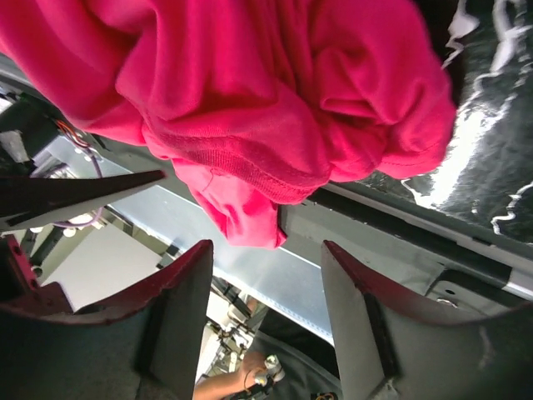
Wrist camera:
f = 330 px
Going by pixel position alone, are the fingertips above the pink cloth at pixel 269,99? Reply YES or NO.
NO.
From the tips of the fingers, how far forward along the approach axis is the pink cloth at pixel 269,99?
17 millimetres.
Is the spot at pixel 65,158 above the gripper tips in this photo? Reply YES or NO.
YES.
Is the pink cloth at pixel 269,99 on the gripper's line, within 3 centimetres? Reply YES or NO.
NO.
